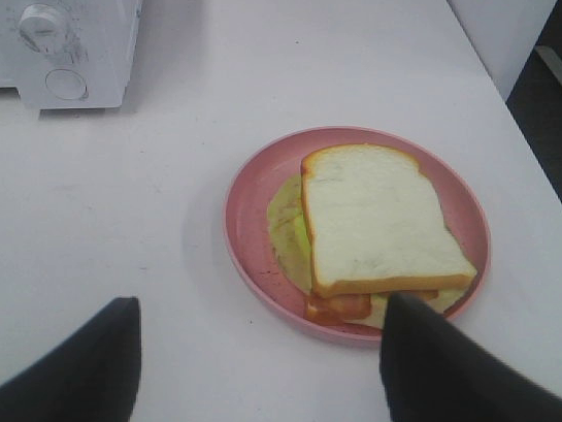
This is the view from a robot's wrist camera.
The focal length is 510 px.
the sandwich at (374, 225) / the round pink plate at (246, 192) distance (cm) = 11.9
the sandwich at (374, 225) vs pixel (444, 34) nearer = sandwich at (374, 225)
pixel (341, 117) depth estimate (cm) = 53.1
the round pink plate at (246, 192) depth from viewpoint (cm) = 44.0
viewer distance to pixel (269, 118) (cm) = 52.4
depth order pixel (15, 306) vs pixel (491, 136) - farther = pixel (491, 136)
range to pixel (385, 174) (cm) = 41.0
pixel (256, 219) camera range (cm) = 43.5
